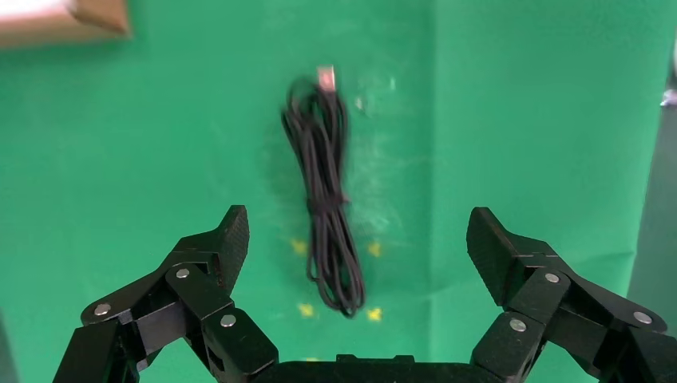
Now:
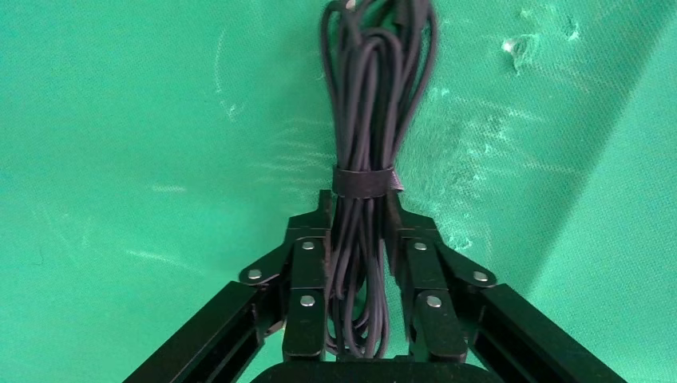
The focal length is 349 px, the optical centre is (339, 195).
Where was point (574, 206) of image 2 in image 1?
[437, 180]
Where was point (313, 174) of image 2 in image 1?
[281, 211]
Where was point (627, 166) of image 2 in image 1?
[456, 147]
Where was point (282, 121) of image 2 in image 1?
[253, 187]
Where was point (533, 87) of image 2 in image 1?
[382, 122]
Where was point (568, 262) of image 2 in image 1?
[450, 214]
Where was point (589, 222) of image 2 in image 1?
[451, 186]
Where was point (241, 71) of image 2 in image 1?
[221, 167]
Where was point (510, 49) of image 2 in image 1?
[360, 106]
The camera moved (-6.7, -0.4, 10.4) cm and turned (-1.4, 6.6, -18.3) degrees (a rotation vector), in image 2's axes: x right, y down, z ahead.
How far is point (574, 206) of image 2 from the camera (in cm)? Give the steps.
In image 1: (437, 180)
Lens distortion: small
Corrected for the turn = (437, 180) rotated by (1.4, -6.6, 18.3) degrees = (397, 197)
Shift in x = 397 - 574 = -177 px
Pixels from centre = 397 - 339 = 58 px
Depth = (focal length · move right - pixels from centre · move ahead) / shift = (349 · (-6.7) - 58 · 10.4) / (-177) = (-2338.3 - 603.2) / (-177) = -2941.5 / (-177) = 16.6 cm
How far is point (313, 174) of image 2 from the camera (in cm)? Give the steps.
In image 1: (281, 211)
Lens distortion: small
Corrected for the turn = (281, 211) rotated by (1.4, -6.6, 18.3) degrees = (239, 177)
Shift in x = 239 - 313 = -74 px
Pixels from centre = 239 - 339 = -100 px
Depth = (focal length · move right - pixels from centre · move ahead) / shift = (349 · (-6.7) - (-100) · 10.4) / (-74) = (-2338.3 - (-1040)) / (-74) = -1298.3 / (-74) = 17.5 cm
